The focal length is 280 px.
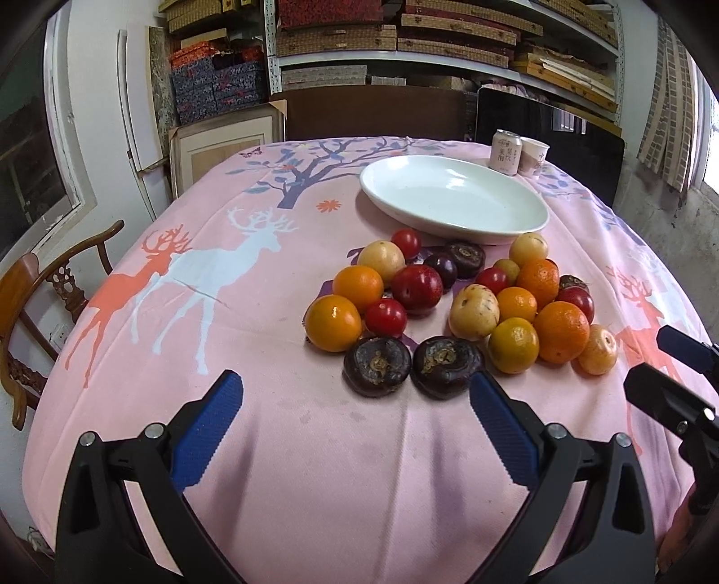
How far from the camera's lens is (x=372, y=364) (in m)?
0.162

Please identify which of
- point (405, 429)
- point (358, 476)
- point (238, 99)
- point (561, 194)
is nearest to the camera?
point (358, 476)

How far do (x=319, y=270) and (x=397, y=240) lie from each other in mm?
78

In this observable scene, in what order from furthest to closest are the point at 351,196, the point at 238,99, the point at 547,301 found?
1. the point at 238,99
2. the point at 351,196
3. the point at 547,301

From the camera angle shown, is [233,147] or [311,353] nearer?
[311,353]

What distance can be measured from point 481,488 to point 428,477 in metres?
0.033

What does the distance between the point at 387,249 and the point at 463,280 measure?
0.079 m

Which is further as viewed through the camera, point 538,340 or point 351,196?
point 351,196

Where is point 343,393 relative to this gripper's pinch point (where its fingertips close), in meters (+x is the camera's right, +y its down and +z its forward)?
(-0.007, 0.027, 0.037)

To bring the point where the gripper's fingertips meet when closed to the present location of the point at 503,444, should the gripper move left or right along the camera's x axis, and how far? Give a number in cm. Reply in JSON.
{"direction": "right", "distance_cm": 5.3}

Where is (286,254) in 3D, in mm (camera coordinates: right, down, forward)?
(-70, -43, 275)

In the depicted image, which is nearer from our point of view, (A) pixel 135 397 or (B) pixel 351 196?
(A) pixel 135 397

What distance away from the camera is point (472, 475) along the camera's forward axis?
4.82 inches

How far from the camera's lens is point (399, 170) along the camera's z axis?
399 mm

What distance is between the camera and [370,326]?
7.28 inches

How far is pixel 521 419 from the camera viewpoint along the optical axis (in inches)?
2.84

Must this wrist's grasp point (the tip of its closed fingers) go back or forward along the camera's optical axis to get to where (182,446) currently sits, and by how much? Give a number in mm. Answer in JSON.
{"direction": "back", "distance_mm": 70}

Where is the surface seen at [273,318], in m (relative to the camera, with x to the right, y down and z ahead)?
(-0.065, 0.018, 0.213)

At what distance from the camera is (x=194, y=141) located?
1.053 m

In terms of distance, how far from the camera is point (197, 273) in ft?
0.816

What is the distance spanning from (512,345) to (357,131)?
4.021 ft

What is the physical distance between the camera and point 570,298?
178mm

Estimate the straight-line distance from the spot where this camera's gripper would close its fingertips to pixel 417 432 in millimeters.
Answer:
61

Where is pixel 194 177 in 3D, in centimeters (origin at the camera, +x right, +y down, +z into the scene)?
(-81.9, -60.7, 114.7)

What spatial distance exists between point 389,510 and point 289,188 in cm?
42.1

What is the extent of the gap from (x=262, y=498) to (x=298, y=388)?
7.6 cm

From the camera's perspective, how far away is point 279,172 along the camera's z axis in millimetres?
464
